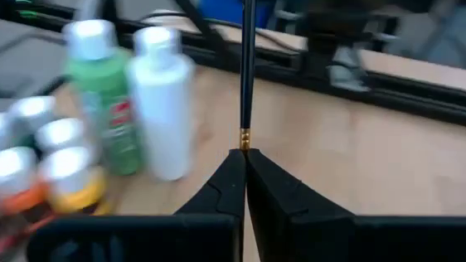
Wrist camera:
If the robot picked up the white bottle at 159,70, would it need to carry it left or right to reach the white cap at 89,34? left
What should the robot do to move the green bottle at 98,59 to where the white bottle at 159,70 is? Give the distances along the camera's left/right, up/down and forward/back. right by 1.9 inches, down by 0.4 inches and back by 0.0 inches
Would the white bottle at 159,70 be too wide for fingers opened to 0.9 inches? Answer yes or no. yes
